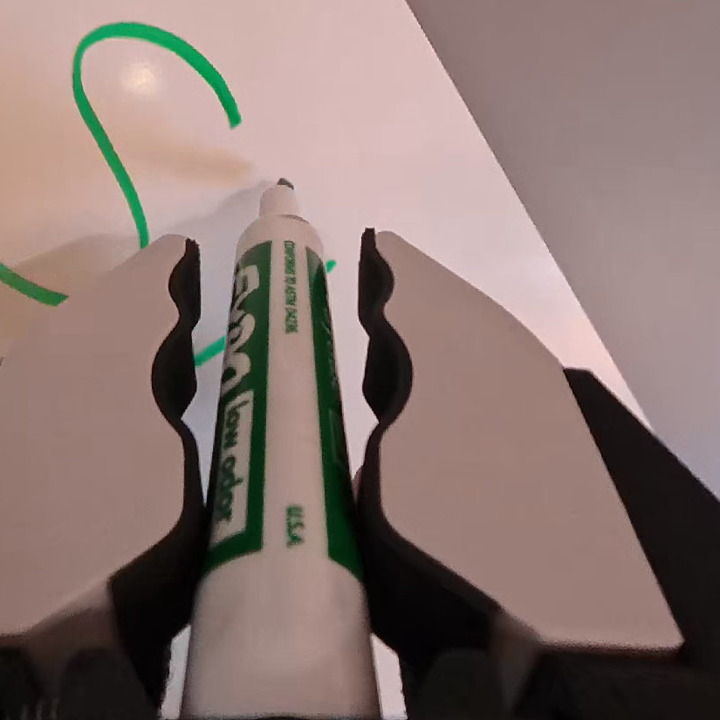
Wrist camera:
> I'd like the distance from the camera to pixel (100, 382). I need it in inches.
The camera is 3.5 in from pixel (100, 382).
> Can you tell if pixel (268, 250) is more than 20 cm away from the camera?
No
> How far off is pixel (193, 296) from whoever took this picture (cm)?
I'd say 11.7 cm.
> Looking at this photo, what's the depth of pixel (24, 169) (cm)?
About 15.4 cm.
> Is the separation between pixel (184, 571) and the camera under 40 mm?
No
